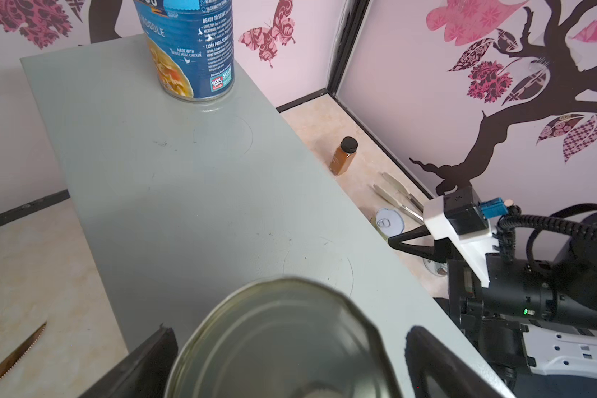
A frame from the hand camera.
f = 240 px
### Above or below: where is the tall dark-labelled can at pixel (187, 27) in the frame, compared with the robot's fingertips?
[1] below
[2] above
[2]

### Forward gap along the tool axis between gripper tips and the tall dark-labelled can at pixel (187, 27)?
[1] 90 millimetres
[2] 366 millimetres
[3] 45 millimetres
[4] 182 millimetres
[4]

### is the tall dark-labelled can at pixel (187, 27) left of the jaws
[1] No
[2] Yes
[2]

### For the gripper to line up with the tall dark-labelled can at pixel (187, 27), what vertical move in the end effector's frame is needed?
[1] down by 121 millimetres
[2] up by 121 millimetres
[2]

